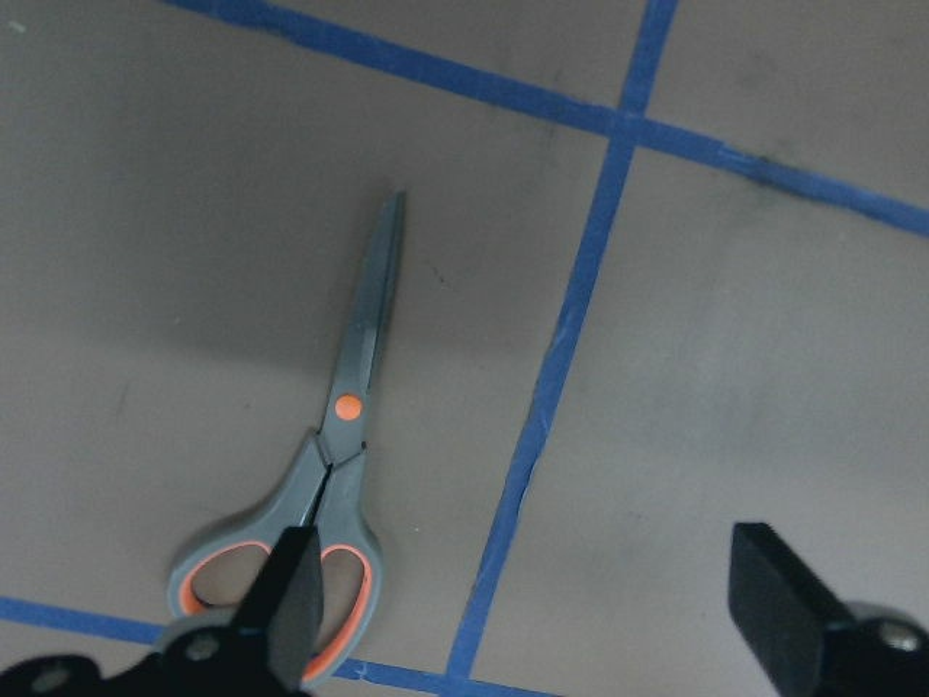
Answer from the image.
Input: The blade located at [363, 340]: how wide? [cm] Digits only.
Output: 1.3
Input: How long is the blade located at [363, 340] at its longest point? [cm] Digits only.
Output: 9.7
Input: Say the depth of the scissors. [cm] Digits only.
Output: 24.8
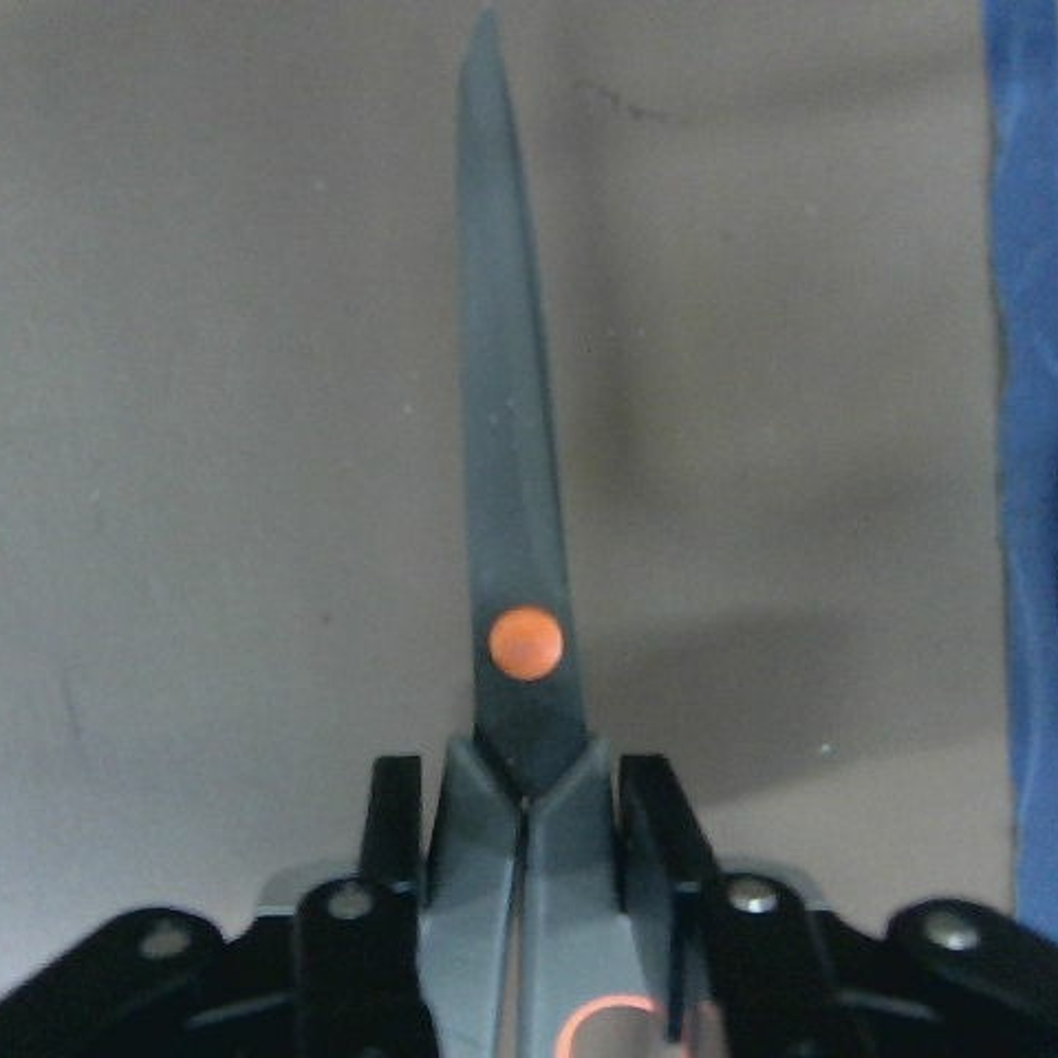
Input: Say the depth of the blade. [cm] Digits only.
Output: 14.2
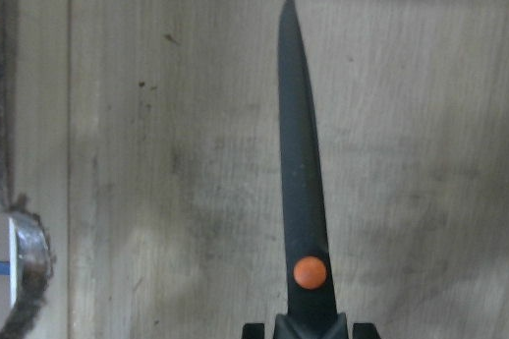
Input: Say the depth of the blade. [cm] Digits only.
Output: 14.3
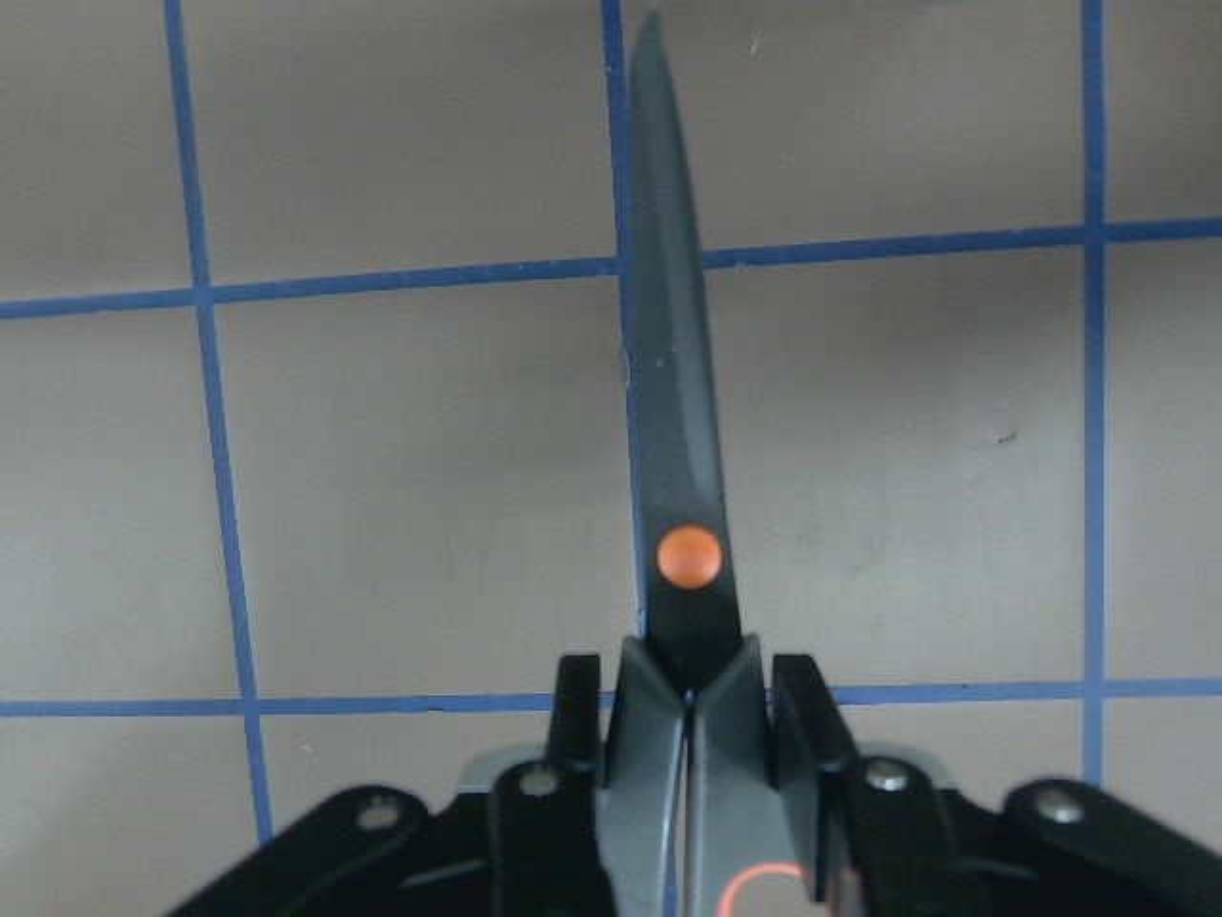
Input: Say the depth of the blade. [cm] Digits only.
Output: 14.4
